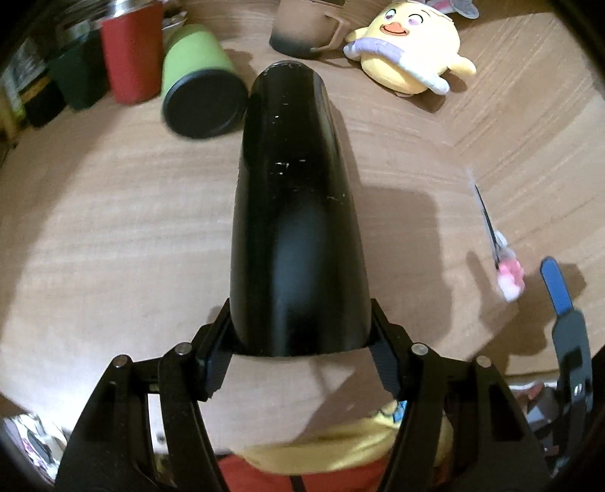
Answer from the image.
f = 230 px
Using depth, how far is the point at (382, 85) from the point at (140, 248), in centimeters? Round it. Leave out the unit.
40
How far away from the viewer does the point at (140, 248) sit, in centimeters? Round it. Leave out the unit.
12
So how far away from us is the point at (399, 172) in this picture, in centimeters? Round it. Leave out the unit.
21
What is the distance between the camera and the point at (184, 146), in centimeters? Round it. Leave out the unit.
16
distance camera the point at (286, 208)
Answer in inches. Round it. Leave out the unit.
4
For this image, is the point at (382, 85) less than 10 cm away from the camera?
nope
